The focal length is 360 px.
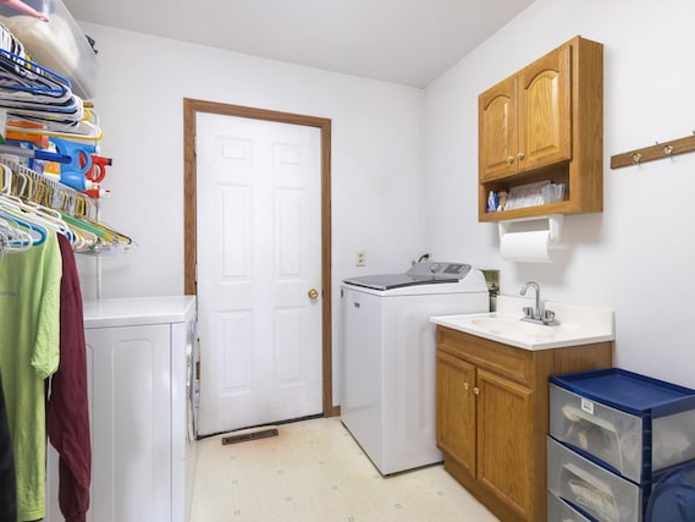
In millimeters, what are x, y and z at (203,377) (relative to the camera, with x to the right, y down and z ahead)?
(-955, 771, 2418)

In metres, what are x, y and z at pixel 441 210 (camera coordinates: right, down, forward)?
(0.73, -0.39, 2.75)

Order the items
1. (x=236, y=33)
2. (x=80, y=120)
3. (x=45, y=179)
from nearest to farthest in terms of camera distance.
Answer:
1. (x=80, y=120)
2. (x=45, y=179)
3. (x=236, y=33)

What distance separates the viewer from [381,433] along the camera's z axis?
1994 millimetres

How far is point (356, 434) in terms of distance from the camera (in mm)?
2341

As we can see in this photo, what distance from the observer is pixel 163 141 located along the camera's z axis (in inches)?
91.5

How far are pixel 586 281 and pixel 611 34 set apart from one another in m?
1.12

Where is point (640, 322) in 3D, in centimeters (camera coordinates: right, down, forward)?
(123, 26, 147)

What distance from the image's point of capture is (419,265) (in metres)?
2.58

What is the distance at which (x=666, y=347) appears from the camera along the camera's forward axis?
1.38m

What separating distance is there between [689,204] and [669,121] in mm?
342

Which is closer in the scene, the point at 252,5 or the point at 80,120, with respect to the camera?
the point at 80,120

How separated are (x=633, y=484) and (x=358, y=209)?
2.15m

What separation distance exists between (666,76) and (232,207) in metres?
2.35

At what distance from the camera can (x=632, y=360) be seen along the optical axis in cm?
150

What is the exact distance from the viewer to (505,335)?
154 centimetres

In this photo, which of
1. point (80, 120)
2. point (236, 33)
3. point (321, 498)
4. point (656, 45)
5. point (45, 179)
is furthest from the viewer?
point (236, 33)

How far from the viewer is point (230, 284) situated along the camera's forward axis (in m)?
2.49

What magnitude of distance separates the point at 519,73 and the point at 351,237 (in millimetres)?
1490

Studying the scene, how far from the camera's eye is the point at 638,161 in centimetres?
147

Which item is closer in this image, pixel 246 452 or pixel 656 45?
pixel 656 45

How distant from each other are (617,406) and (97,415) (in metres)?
1.90

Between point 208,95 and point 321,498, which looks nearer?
point 321,498
